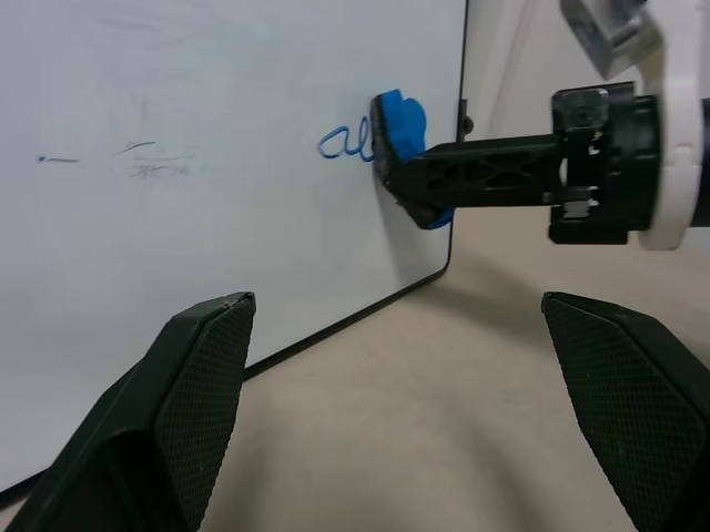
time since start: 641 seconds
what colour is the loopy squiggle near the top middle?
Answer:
blue
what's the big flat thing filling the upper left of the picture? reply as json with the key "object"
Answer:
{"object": "whiteboard"}
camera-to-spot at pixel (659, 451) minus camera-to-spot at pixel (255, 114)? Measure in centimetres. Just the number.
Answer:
-8.6
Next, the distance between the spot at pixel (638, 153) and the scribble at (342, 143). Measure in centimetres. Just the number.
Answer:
11.1
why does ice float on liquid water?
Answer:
ice floats because it's less dense than liquid water.
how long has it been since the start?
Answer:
it's been 641 seconds since the start.
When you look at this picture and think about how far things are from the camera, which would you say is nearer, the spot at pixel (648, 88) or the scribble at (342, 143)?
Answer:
spot at pixel (648, 88)
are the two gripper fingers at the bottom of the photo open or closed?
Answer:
open, spread apart
